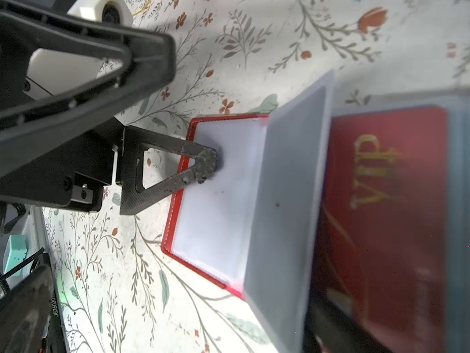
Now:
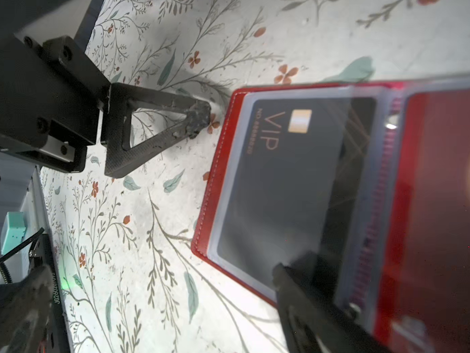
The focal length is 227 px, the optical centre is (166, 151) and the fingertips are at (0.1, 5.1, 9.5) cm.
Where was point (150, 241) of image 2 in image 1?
[133, 248]
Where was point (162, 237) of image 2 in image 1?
[142, 243]
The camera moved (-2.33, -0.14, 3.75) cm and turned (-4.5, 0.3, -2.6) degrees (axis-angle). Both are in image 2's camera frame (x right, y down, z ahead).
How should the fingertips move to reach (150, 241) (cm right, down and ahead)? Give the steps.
Match in image 1: (133, 248)
Lens distortion: small
With the camera's turn undone = (133, 248) rotated by (4.5, -0.3, 2.6) degrees = (129, 226)
Disparity in x = 129 - 150 = -21 px
Pixels from centre = 129 - 166 = -37 px
Depth = (focal length * move right - pixels from centre * move ahead) / disparity = (227 * (-2.33) - (-37) * 3.75) / (-21) = (-528.91 - (-138.75)) / (-21) = -390.16 / (-21) = 18.6 cm
Right of the camera ≈ -1.3 cm
Down from the camera ≈ 6.9 cm
From the fingertips = (right, down, depth) - fingertips = (-1.3, 6.9, 18.6) - (0.1, 5.1, 9.5) = (-1.4, 1.8, 9.1) cm
Between the fingers? no
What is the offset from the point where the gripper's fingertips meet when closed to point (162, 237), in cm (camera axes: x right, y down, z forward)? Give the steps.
Match in image 1: (142, 243)
Lens distortion: small
With the camera's turn undone = (142, 243) rotated by (4.5, -0.3, 2.6) degrees = (138, 222)
Disparity in x = 138 - 162 = -24 px
Pixels from centre = 138 - 166 = -28 px
Depth = (focal length * move right - pixels from centre * move ahead) / disparity = (227 * (-2.33) - (-28) * 3.75) / (-24) = (-528.91 - (-105)) / (-24) = -423.91 / (-24) = 17.7 cm
Right of the camera ≈ -0.3 cm
Down from the camera ≈ 6.3 cm
From the fingertips = (right, down, depth) - fingertips = (-0.3, 6.3, 17.7) - (0.1, 5.1, 9.5) = (-0.4, 1.2, 8.2) cm
Between the fingers? no
